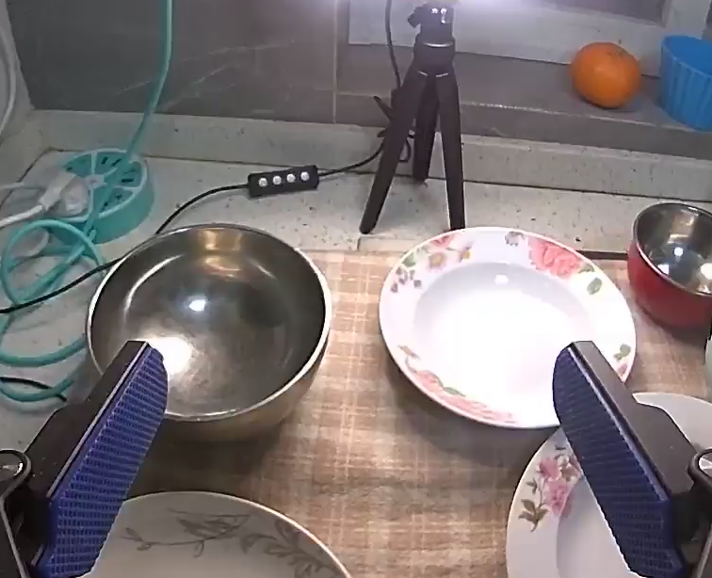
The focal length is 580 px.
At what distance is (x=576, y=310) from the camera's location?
0.41 meters

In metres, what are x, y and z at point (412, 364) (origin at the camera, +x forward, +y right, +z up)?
(0.356, 0.035, -0.047)

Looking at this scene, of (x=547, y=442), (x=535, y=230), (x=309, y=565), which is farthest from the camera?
(x=535, y=230)

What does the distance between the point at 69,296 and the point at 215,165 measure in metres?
0.21

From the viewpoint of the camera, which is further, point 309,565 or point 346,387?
point 346,387

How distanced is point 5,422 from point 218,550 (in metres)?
0.20

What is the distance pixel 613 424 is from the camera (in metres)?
0.09

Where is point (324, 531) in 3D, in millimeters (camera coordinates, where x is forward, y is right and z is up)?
(314, -18, -141)

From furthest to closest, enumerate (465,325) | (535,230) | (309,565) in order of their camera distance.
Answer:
(535,230), (465,325), (309,565)

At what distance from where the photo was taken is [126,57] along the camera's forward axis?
521mm

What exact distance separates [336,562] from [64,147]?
53.7 cm

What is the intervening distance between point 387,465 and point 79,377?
0.23m

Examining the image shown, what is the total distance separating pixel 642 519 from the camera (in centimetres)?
7.7

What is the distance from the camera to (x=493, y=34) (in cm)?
58.5

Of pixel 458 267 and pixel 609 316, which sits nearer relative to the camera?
pixel 609 316

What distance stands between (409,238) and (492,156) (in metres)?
0.13

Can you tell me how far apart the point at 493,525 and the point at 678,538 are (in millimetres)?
269

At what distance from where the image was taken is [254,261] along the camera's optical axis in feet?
1.22

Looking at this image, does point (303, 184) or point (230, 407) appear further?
point (303, 184)

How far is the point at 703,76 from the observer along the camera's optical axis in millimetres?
466

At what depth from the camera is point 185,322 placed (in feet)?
1.18

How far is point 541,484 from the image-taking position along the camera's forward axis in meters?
0.30

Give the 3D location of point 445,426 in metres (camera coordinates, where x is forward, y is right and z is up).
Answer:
(0.356, 0.056, -0.088)
